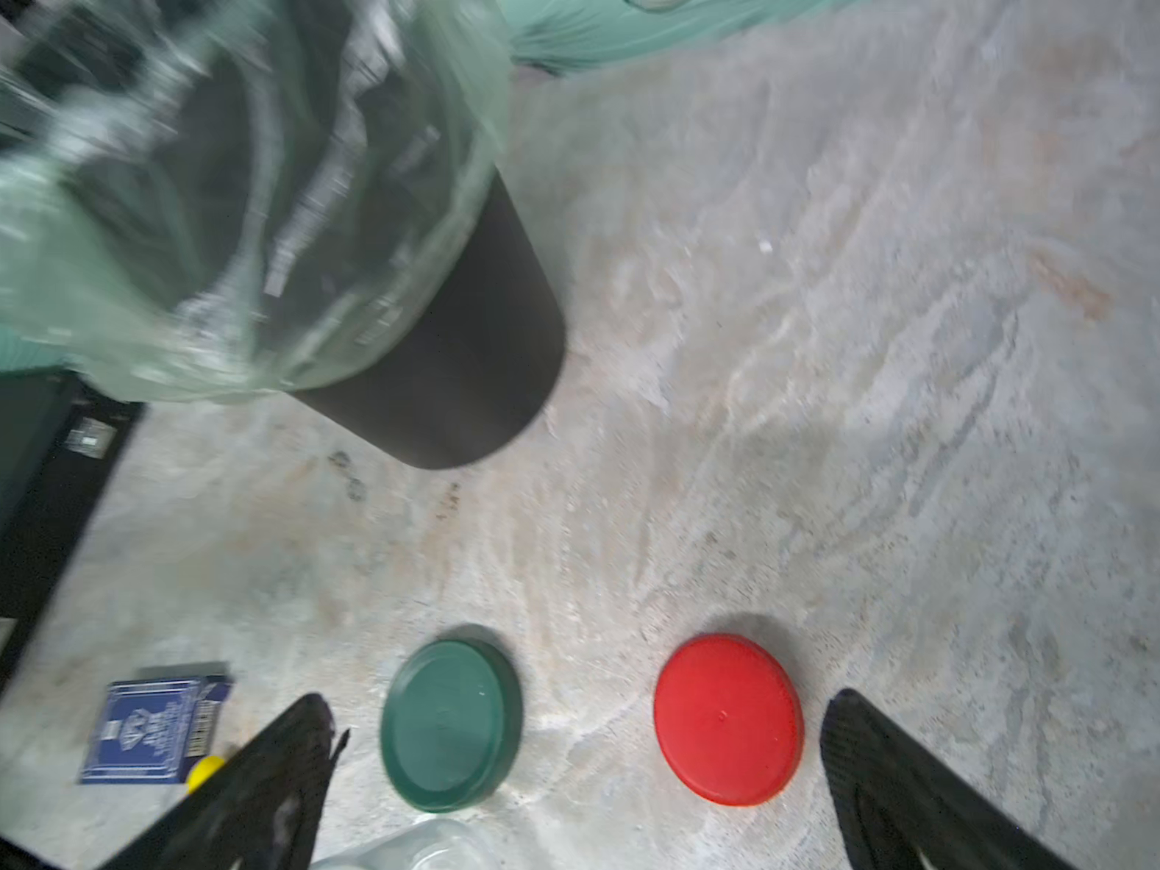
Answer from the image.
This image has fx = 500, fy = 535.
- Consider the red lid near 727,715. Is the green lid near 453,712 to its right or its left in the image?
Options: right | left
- left
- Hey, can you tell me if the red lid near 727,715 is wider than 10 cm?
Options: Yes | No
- No
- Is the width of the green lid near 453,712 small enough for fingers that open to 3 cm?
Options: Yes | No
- No
